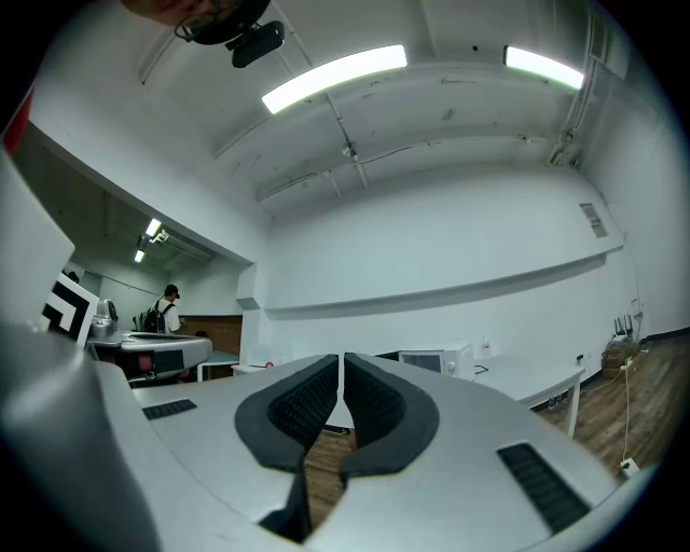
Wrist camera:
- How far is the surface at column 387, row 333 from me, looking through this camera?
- 5.2 ft
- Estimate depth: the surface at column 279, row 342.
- 6.5 ft
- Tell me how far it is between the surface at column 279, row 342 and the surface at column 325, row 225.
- 5.5 ft
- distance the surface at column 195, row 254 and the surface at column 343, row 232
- 12.1 ft
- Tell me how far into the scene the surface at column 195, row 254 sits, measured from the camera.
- 10.2 ft
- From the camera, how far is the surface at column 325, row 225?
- 7.1 ft
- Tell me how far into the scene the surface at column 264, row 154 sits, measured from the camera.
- 5.8 ft
